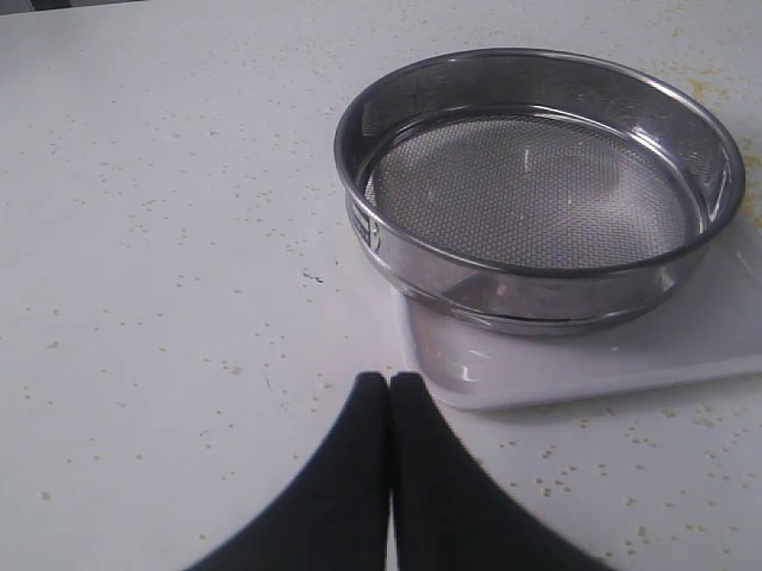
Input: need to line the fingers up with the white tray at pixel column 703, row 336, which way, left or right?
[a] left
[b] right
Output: b
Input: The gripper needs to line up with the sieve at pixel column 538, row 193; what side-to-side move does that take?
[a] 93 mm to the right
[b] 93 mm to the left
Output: a
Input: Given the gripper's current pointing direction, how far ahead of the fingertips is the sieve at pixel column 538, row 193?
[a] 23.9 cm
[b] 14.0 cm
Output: a
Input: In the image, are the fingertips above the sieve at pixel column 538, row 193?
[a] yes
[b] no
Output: b
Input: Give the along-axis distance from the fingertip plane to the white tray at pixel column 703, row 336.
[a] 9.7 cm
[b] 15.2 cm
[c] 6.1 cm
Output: b
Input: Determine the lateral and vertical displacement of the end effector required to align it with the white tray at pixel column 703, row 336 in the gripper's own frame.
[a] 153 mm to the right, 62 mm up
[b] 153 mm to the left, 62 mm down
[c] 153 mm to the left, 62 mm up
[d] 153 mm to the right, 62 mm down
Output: d
